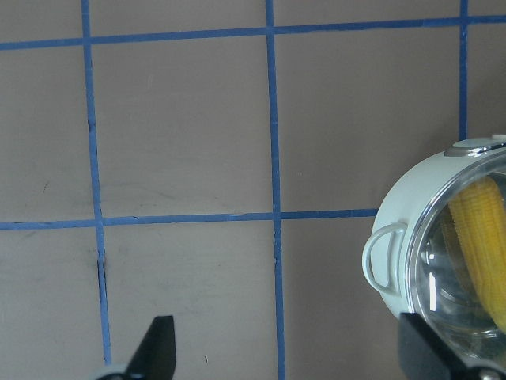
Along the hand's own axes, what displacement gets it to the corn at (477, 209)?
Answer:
Right: 22 centimetres, up: 2 centimetres, forward: 22 centimetres
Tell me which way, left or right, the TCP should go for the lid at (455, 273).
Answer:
Right
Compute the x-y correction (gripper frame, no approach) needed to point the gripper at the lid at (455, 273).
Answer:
Right: 23 centimetres, down: 7 centimetres
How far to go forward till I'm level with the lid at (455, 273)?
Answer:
Approx. 27 centimetres
